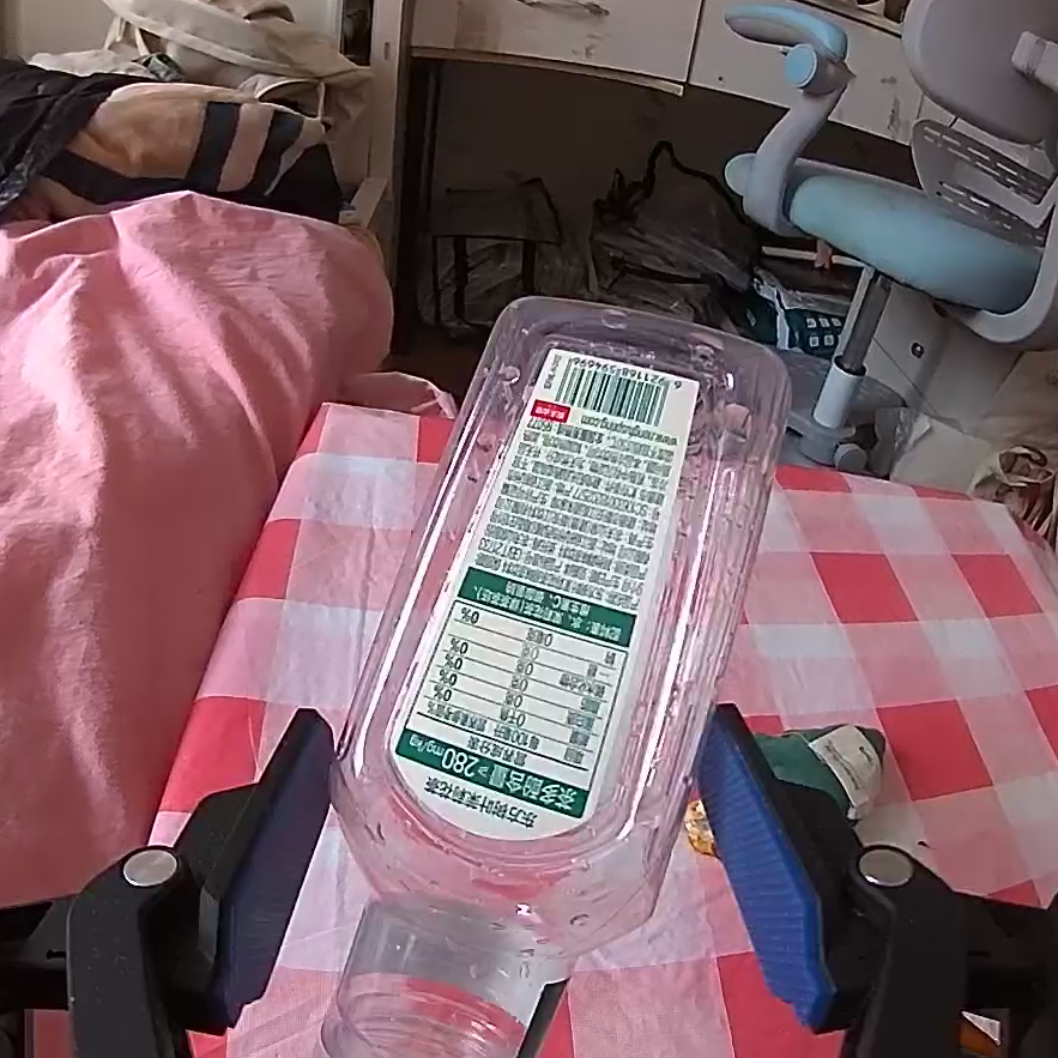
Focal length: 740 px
**how wide would u say the white label near (525, 677) is**
It's about 1.2 inches across.

